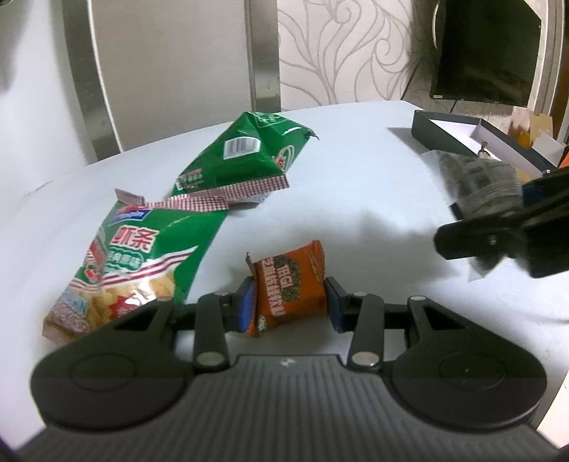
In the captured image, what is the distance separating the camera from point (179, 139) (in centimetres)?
36.9

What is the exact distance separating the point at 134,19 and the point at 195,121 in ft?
0.79

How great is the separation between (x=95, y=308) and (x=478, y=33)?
100.1cm

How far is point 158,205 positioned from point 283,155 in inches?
4.75

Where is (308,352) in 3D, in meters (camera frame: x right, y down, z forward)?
(0.012, 0.078, 0.139)

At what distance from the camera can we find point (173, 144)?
35.6cm

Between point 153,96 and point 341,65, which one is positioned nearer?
point 153,96

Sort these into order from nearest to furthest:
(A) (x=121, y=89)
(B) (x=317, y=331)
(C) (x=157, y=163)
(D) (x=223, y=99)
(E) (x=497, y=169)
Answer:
(E) (x=497, y=169) < (B) (x=317, y=331) < (C) (x=157, y=163) < (A) (x=121, y=89) < (D) (x=223, y=99)

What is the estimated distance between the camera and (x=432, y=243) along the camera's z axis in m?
0.20

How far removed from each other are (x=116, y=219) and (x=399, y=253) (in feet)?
0.69

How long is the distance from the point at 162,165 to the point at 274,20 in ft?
1.07

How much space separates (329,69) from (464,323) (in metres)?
0.61

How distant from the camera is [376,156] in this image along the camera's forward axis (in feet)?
1.03

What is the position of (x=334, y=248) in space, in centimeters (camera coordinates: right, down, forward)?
(3.5, 2.2, 20.0)

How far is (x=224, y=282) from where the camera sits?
17.8 cm

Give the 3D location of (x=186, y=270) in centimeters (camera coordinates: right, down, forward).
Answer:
(-6.4, 3.2, 15.5)

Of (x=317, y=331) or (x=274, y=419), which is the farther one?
(x=317, y=331)

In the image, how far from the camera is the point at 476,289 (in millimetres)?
162

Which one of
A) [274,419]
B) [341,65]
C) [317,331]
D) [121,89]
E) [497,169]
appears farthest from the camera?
[341,65]

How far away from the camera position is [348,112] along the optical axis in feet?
1.45

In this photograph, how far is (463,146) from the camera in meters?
0.26

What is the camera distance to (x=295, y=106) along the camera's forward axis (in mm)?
575
